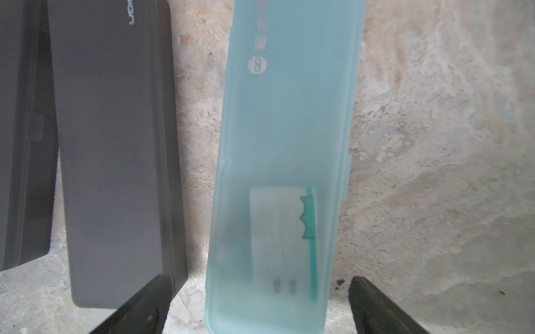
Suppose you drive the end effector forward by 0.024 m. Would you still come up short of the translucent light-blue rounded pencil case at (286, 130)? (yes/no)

Yes

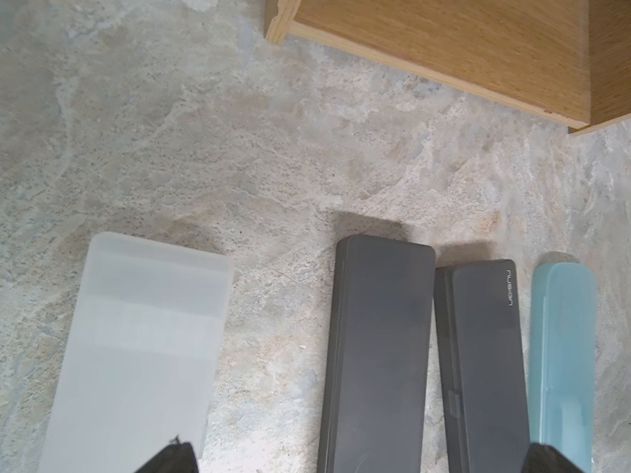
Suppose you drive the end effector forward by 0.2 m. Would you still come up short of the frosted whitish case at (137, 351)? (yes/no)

No

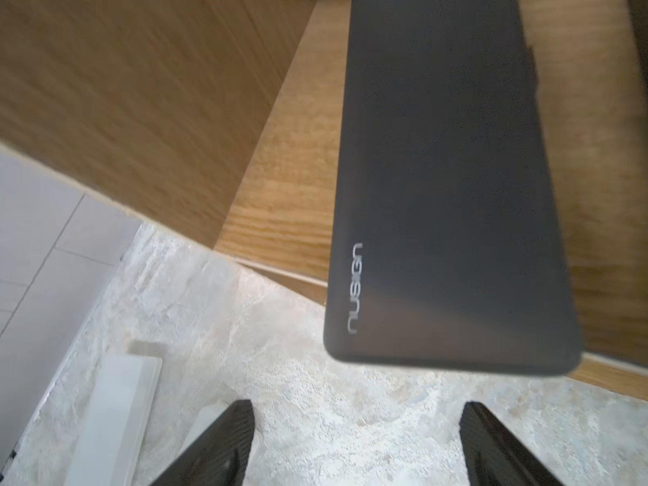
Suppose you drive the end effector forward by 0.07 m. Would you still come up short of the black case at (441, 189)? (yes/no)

No

